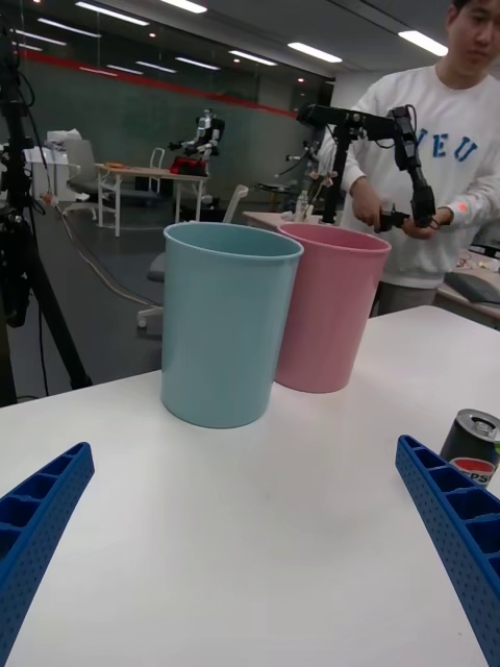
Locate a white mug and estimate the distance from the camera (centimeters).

There isn't a white mug in this view.

The surface at 234,178 — depth? (Unit: centimeters) Use a full sentence.

The z-distance from the camera to the surface at 234,178 is 539.9 cm.

Give me the range from the camera to the surface at 376,44. (Unit: centimeters) Use a full sentence.

Seen from the camera, the surface at 376,44 lies at a depth of 455.4 cm.

Where in the image do you see a can, and how far from the camera (in centimeters)?

475,447, 36.7 cm

